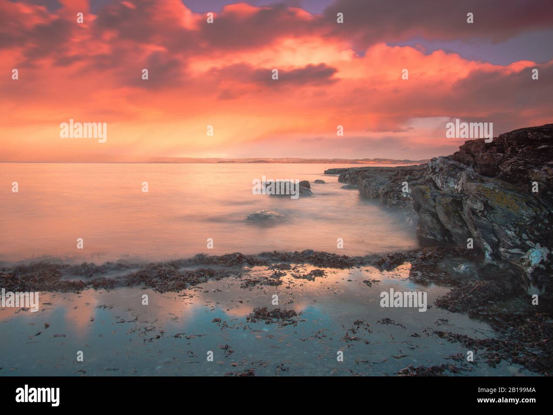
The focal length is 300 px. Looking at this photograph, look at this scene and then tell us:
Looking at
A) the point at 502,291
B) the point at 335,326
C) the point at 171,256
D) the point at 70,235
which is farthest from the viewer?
the point at 70,235

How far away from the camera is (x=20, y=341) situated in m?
6.07

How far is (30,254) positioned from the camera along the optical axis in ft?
41.7

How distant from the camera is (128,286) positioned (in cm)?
910

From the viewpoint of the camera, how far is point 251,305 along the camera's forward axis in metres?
7.90

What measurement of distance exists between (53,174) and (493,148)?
8795 cm

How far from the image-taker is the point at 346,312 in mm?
7571

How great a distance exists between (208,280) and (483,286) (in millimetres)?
8170

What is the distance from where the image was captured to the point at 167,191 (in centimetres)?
4092

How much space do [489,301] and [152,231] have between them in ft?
52.8

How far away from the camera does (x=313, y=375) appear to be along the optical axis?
206 inches

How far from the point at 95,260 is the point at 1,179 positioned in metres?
62.9

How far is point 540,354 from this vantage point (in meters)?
5.74

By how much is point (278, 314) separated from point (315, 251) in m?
6.23

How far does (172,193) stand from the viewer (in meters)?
38.1

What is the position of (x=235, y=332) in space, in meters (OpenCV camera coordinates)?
(-0.91, 2.75, 6.54)

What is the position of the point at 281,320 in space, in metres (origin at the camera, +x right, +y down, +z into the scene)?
(0.12, 2.69, 7.08)

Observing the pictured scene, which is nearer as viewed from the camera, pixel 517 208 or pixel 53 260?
pixel 517 208

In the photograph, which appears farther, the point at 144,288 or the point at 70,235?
the point at 70,235

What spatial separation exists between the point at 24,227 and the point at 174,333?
17539mm

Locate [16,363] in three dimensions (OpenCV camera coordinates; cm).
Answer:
(-477, 285, 543)
